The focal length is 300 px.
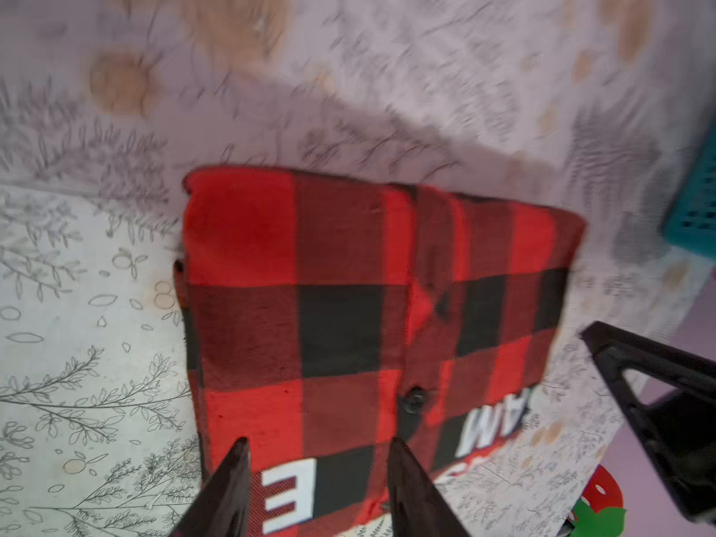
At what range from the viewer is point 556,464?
467 millimetres

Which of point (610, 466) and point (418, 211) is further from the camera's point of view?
point (610, 466)

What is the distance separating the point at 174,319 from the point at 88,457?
0.261 feet

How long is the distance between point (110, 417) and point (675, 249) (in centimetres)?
59.1

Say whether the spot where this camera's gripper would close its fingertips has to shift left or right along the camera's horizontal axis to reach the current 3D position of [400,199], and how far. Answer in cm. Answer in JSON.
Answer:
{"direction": "right", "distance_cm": 3.1}

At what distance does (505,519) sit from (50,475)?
52.8cm

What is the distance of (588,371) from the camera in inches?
16.15

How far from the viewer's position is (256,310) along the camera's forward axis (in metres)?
0.125

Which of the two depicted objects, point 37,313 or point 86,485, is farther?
point 86,485

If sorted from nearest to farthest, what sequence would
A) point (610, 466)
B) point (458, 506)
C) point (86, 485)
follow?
1. point (86, 485)
2. point (458, 506)
3. point (610, 466)

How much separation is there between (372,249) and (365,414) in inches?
3.70

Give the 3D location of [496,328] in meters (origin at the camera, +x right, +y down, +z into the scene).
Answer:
(0.096, 0.040, 0.224)

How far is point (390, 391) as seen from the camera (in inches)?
7.12

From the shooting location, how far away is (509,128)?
0.695 feet

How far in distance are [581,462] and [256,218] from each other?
645 mm

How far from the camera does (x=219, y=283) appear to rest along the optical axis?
0.114 m

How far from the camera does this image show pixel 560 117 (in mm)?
234

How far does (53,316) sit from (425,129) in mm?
200

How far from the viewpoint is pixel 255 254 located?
0.387 feet

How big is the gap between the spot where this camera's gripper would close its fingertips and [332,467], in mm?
100

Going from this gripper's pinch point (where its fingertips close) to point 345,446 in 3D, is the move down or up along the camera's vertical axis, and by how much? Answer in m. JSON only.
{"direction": "down", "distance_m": 0.045}

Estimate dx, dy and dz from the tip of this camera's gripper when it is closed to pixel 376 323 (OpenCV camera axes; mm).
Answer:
(21, -26, 68)

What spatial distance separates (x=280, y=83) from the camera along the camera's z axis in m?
0.131

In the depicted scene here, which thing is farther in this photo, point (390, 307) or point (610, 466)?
point (610, 466)

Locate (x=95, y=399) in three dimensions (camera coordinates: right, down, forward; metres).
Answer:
(-0.124, 0.058, 0.127)

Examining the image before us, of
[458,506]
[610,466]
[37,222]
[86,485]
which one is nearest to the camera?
[37,222]

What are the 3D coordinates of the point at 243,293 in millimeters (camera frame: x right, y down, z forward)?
(-48, 10, 120)
